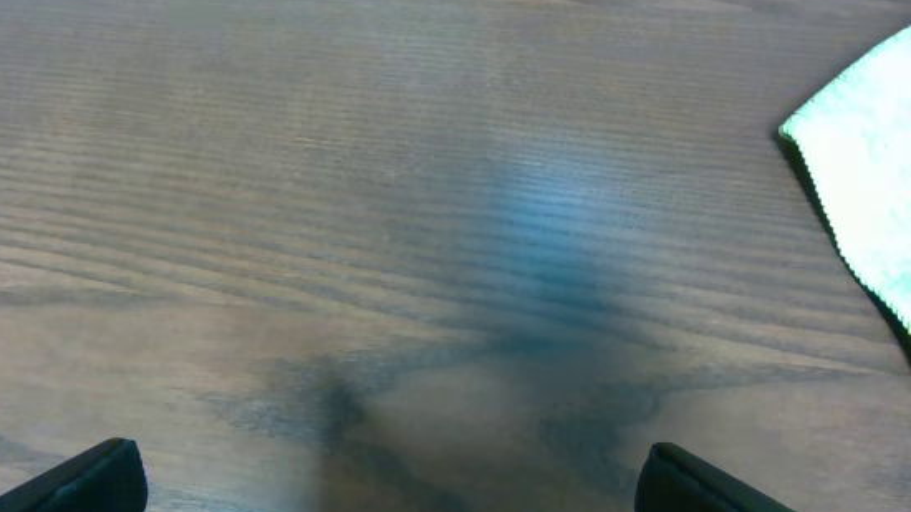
Q: In this picture, the green cloth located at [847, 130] is left of the gripper or right?
A: Easy: right.
Q: camera to the green cloth distance pls
Report lengths in inches.
A: About 8.8 inches.
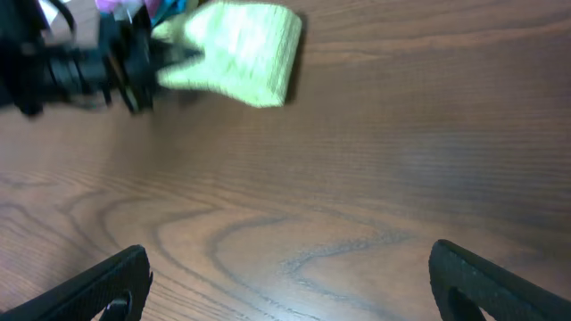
Q: In this picture, the green cloth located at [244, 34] is left of the gripper or right?
A: Easy: left.
Q: camera to the green cloth distance pls
Report lengths in inches.
A: About 13.5 inches.
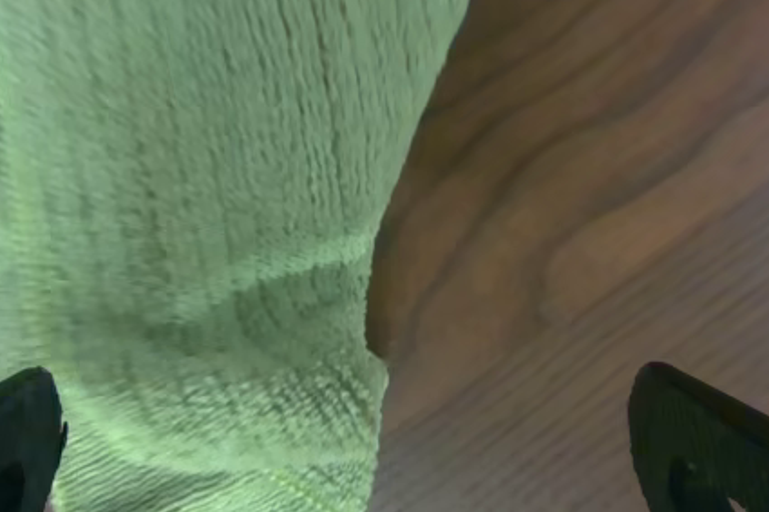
Q: In this picture, the green cloth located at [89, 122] is left of the gripper or right?
A: Easy: left.
Q: camera to the green cloth distance pls
Report lengths in inches.
A: About 5.1 inches.
